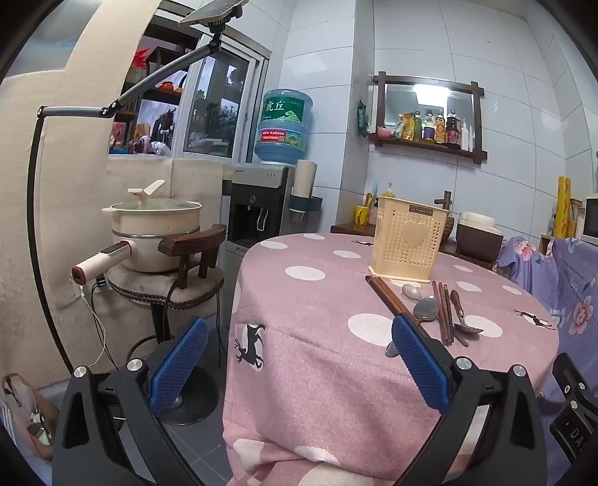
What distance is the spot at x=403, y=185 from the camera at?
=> 1293 mm.
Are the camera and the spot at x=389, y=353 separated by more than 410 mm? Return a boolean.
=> False
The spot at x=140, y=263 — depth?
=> 479 mm.
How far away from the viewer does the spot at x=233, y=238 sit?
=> 1171 mm.
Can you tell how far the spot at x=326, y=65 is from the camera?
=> 1001 mm.
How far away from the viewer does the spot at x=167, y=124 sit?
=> 900 mm.
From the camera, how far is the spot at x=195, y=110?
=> 874 mm.
